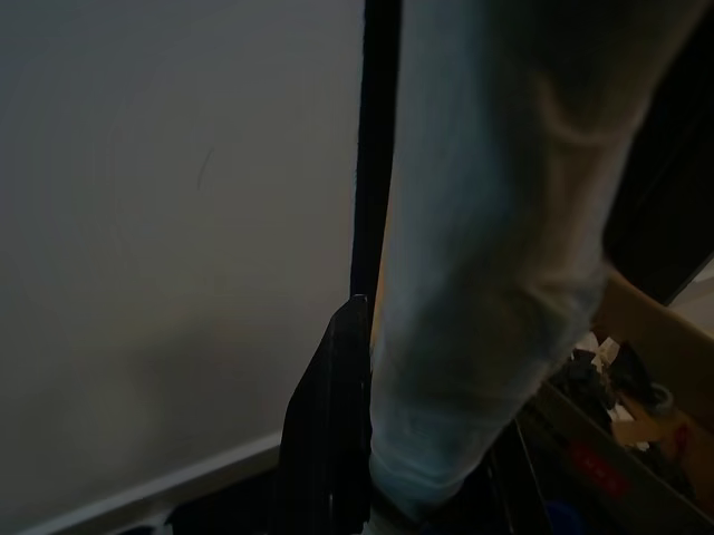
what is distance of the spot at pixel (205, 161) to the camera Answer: 36.8 cm.
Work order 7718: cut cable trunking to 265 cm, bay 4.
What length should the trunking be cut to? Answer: The trunking should be cut to 265 cm.
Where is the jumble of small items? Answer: The small items are in an open cardboard box.
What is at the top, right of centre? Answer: It is a leg in pale trousers that look like jeans.
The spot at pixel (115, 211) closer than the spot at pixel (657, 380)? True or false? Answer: True.
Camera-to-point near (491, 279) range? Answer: 7.0 cm.
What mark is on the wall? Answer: There is a thin, dark, slightly curved line on the wall.
